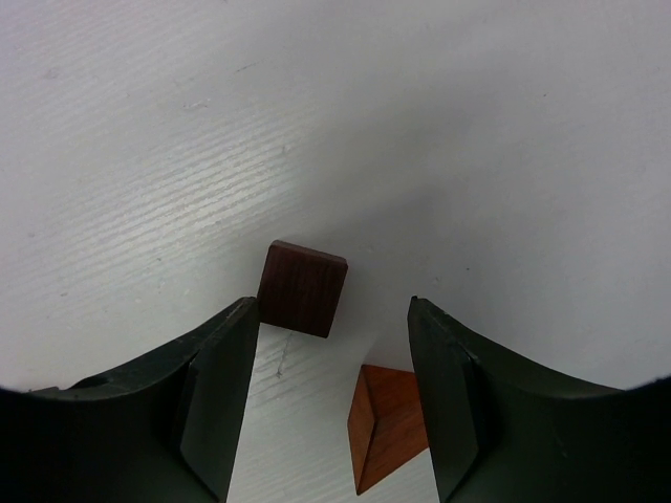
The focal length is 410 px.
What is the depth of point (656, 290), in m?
0.172
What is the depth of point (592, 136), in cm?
15.9
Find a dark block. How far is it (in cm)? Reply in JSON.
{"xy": [303, 288], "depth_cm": 15.1}
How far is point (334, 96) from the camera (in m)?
0.152
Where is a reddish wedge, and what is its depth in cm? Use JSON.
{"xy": [390, 424], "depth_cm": 14.1}
